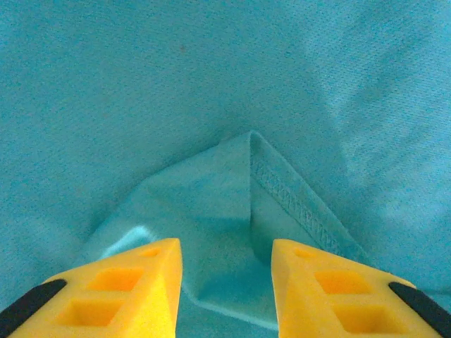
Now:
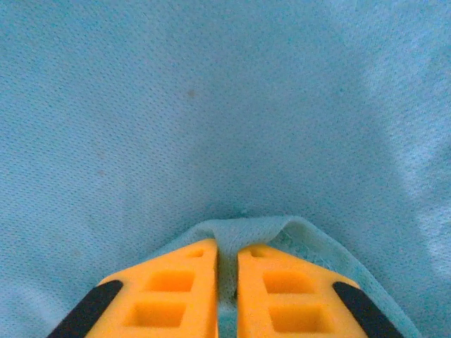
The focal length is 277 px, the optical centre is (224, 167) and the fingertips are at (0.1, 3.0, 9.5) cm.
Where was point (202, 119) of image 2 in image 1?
[190, 69]
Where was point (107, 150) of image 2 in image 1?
[110, 95]
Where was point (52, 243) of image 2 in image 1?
[57, 181]
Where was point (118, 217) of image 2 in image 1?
[117, 155]
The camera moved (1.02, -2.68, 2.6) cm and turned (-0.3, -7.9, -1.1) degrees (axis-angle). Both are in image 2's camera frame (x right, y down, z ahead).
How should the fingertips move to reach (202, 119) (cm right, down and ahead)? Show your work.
In image 1: (190, 69)
Lens distortion: small
Without the rotation = (190, 69) rotated by (0.3, 7.9, 1.1) degrees = (230, 68)
Shift in y = 68 − 119 = -51 px
Pixels from centre = 68 − 167 = -99 px
Depth = (focal length × move down − pixels from centre × move ahead) / shift = (277 × (-2.68) − (-99) × 2.6) / (-51) = (-742.36 − (-257.4)) / (-51) = -484.96 / (-51) = 9.5 cm
Right of the camera = (x − centre x) × depth / focal length = (202 − 224) × 9.5 / 277 = -0.8 cm
Down from the camera = (y − centre y) × depth / focal length = (119 − 167) × 9.5 / 277 = -1.6 cm
From the fingertips = (right, down, depth) − fingertips = (-0.8, -1.6, 9.5) − (0.1, 3.0, 9.5) = (-0.9, -4.6, 0.0) cm
Between the fingers? no
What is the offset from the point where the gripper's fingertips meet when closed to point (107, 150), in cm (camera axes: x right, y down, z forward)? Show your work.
In image 1: (110, 95)
Lens distortion: small
Without the rotation = (110, 95) rotated by (0.3, 7.9, 1.1) degrees = (154, 95)
Shift in y = 95 − 150 = -55 px
Pixels from centre = 95 − 167 = -72 px
Depth = (focal length × move down − pixels from centre × move ahead) / shift = (277 × (-2.68) − (-72) × 2.6) / (-55) = (-742.36 − (-187.2)) / (-55) = -555.16 / (-55) = 10.1 cm
Right of the camera = (x − centre x) × depth / focal length = (107 − 224) × 10.1 / 277 = -4.3 cm
Down from the camera = (y − centre y) × depth / focal length = (150 − 167) × 10.1 / 277 = -0.6 cm
From the fingertips = (right, down, depth) − fingertips = (-4.3, -0.6, 10.1) − (0.1, 3.0, 9.5) = (-4.4, -3.6, 0.6) cm
Between the fingers? no
